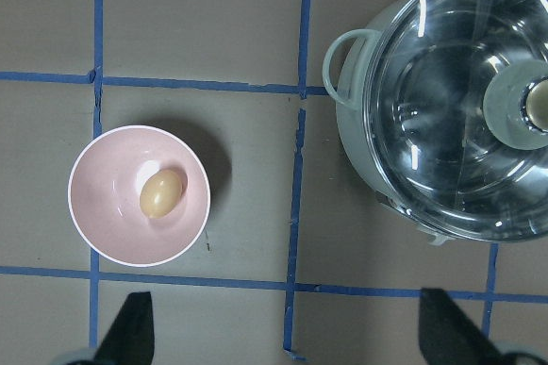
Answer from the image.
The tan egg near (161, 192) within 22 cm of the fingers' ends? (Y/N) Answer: N
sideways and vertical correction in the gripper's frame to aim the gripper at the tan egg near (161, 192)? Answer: left by 11.2 cm, down by 3.3 cm
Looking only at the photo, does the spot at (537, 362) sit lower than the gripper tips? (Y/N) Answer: Y
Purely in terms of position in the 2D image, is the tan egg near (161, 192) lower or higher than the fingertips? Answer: higher
